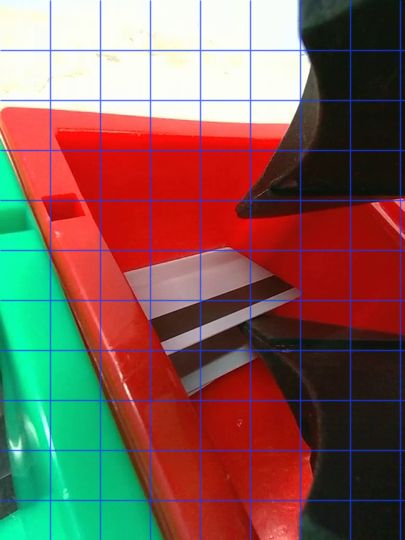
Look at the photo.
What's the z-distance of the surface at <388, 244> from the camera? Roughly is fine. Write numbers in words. Five inches.
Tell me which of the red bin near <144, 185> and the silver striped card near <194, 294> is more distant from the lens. The silver striped card.
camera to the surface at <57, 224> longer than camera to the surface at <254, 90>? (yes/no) No.
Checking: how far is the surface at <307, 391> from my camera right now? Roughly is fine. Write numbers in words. Three inches.
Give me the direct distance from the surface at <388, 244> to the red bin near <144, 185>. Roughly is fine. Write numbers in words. Four inches.
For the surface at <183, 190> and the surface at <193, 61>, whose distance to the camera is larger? The surface at <193, 61>.
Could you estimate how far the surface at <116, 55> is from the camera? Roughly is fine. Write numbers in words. Twelve inches.
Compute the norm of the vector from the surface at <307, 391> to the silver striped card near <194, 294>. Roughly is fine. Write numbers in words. Three inches.
